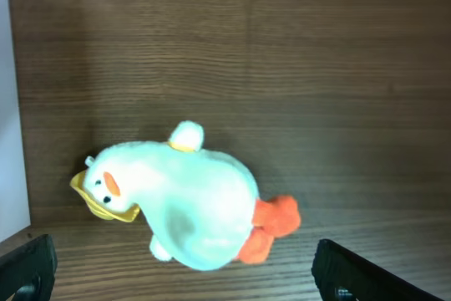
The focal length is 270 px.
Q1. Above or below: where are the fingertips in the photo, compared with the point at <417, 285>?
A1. In the photo, the fingertips are above the point at <417, 285>.

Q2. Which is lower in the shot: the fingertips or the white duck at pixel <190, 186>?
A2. In the shot, the fingertips appear lower than the white duck at pixel <190, 186>.

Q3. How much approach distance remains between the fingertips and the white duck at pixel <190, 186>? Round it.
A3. Only counting the approach direction, the white duck at pixel <190, 186> is forward of the fingertip plane by 0.07 m.

